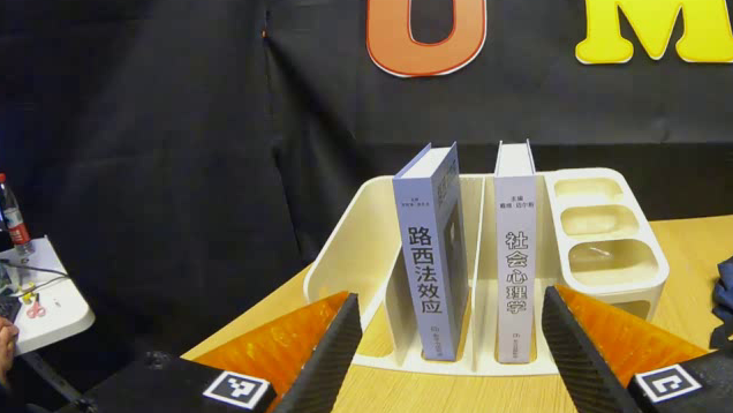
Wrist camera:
Can you tell how far the blue-grey book at column 432, row 249 is from the camera? Use a full sentence.
Answer: The photo places the blue-grey book at column 432, row 249 at a depth of 307 mm.
Range to the white bookshelf at column 357, row 265? Use a full sentence.
Answer: The camera sees the white bookshelf at column 357, row 265 at a depth of 473 mm.
What distance separates point column 521, row 89 from the camera? Use a full sentence.
Answer: From the viewpoint of this photo, point column 521, row 89 is 606 mm away.
I need to know: is point column 320, row 172 nearer the camera than the white book at column 514, row 249 is? Return a boolean.
Answer: false
Which of these is closer to the viewer: point column 417, row 53 or point column 217, row 219? Use a full sentence.
Answer: Weighing point column 417, row 53 against point column 217, row 219 for camera distance, the nearer is point column 417, row 53.
Compute the depth of point column 265, row 315 in camera coordinates. Use a full sentence.
Answer: Measured from the camera, point column 265, row 315 is 515 mm away.
